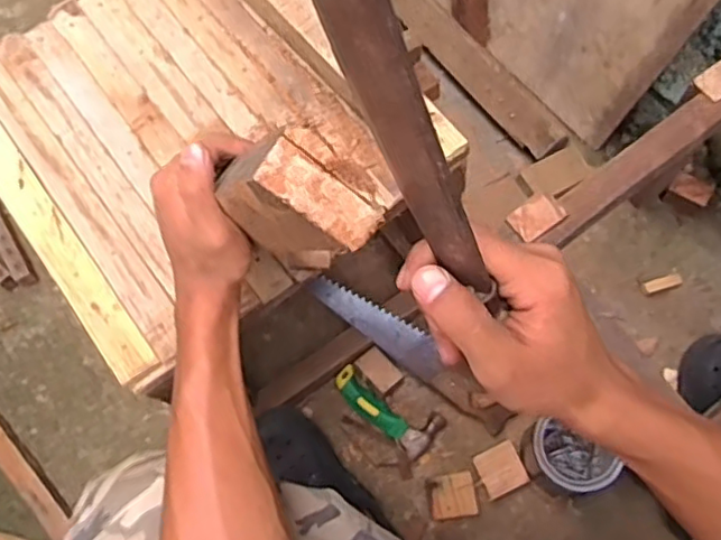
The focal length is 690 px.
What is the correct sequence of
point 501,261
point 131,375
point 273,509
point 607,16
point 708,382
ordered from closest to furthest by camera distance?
point 501,261
point 273,509
point 131,375
point 708,382
point 607,16

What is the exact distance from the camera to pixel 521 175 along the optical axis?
1.062 m

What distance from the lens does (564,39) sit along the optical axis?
1.065 meters

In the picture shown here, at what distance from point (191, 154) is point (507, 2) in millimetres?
847

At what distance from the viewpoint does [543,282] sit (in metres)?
0.316

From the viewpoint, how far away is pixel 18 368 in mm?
1019

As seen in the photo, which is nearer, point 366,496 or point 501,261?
point 501,261

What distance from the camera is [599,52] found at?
103.4 centimetres

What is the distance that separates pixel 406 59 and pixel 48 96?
0.590 metres

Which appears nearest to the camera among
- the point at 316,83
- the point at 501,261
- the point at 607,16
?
the point at 501,261

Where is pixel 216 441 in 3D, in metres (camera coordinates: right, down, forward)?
(-0.089, 0.107, 0.433)

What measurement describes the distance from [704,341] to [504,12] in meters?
0.599

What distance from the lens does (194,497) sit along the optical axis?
0.418 m

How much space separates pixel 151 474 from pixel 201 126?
0.345 metres

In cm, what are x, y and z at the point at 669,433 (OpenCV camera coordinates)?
(16.1, 8.5, 35.3)

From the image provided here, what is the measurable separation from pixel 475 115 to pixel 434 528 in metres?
0.627

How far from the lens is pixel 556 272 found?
31.8 centimetres

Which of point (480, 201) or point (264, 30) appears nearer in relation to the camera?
point (264, 30)

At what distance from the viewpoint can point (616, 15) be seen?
0.990 metres

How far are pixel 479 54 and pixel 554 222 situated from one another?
446mm

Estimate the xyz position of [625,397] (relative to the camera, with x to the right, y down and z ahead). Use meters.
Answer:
(0.134, 0.065, 0.346)

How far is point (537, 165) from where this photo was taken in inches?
41.26

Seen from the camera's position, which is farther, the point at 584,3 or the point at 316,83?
the point at 584,3
